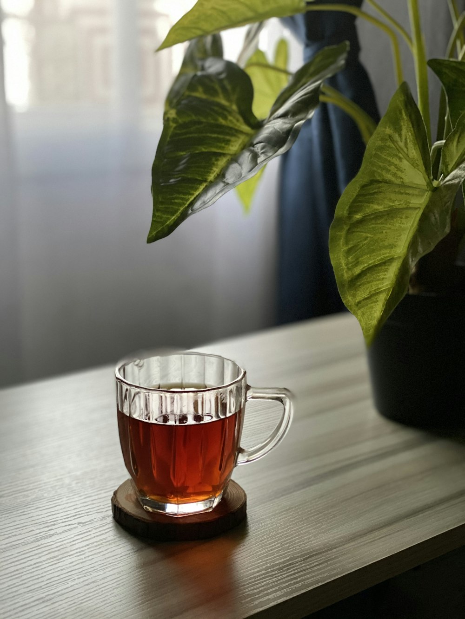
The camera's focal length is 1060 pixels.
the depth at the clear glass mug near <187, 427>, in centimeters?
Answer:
62.6 centimeters.
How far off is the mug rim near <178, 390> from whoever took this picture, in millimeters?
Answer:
645 millimeters.
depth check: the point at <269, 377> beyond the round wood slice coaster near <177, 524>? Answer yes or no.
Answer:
Yes.
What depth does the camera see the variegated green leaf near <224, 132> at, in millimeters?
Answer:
710 millimeters.
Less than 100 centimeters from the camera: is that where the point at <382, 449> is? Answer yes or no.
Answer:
Yes.
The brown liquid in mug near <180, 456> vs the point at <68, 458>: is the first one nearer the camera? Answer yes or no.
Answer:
Yes.
